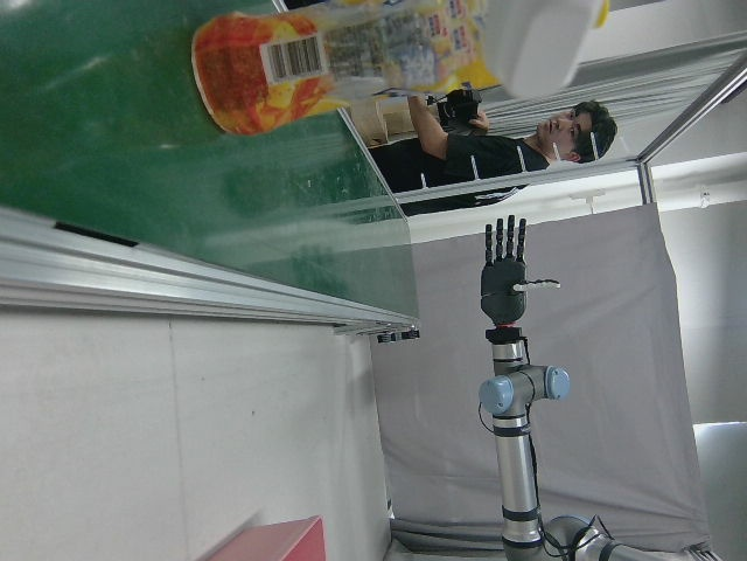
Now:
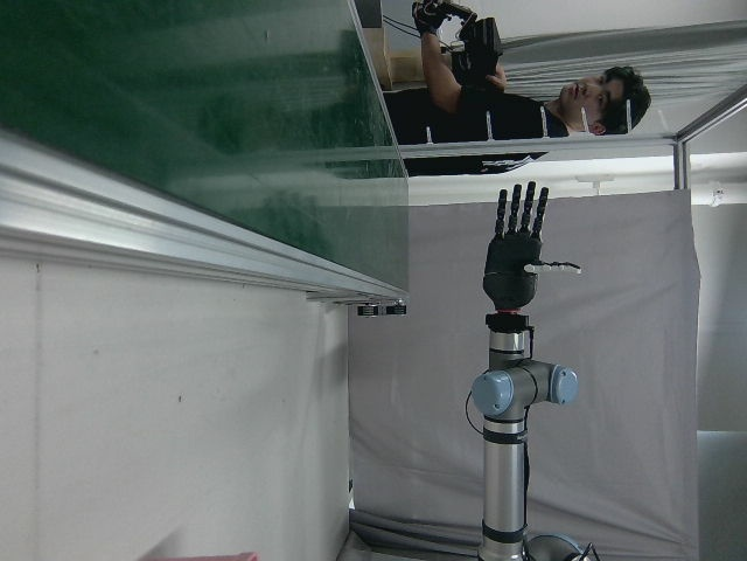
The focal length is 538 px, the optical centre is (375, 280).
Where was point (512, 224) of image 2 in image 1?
[499, 252]
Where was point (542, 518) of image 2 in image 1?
[562, 508]
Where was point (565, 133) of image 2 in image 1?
[543, 166]
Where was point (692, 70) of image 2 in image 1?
[660, 89]
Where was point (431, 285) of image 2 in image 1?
[440, 310]
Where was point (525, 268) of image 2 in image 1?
[514, 287]
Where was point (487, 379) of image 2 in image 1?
[490, 383]
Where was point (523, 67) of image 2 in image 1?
[505, 104]
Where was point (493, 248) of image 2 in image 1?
[485, 273]
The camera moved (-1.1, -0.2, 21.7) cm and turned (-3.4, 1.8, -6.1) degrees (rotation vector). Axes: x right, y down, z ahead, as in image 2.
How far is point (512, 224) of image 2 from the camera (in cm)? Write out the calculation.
Match in image 1: (499, 252)
Lens distortion: small
With the camera's turn undone = (499, 252) rotated by (3.4, -1.8, 6.1) degrees = (486, 233)
Shift in x = 486 - 512 = -26 px
Pixels from centre = 486 - 375 = 111 px
Depth = (focal length * move right - pixels from centre * move ahead) / shift = (538 * (-1.1) - 111 * 21.7) / (-26) = (-591.8 - 2408.7) / (-26) = -3000.5 / (-26) = 115.4 cm
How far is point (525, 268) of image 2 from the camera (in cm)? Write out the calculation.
Match in image 1: (514, 287)
Lens distortion: small
With the camera's turn undone = (514, 287) rotated by (3.4, -1.8, 6.1) degrees = (496, 269)
Shift in x = 496 - 525 = -29 px
Pixels from centre = 496 - 375 = 121 px
Depth = (focal length * move right - pixels from centre * move ahead) / shift = (538 * (-1.1) - 121 * 21.7) / (-29) = (-591.8 - 2625.7) / (-29) = -3217.5 / (-29) = 110.9 cm
